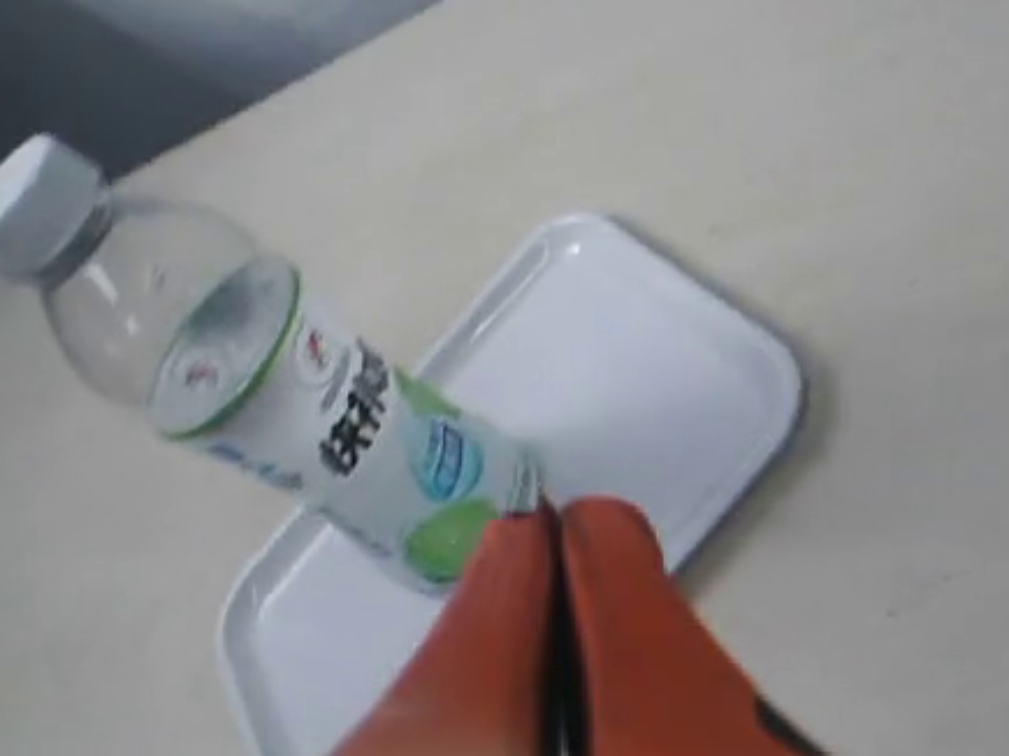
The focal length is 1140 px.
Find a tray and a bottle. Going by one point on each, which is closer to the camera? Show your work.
Tray: pixel (652, 393), depth ~ 45.5 cm
Bottle: pixel (182, 323), depth ~ 35.1 cm
Comparison: 35.1 < 45.5
Closer: bottle
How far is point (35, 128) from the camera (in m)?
1.03
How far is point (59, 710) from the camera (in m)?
0.60
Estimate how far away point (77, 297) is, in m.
0.35
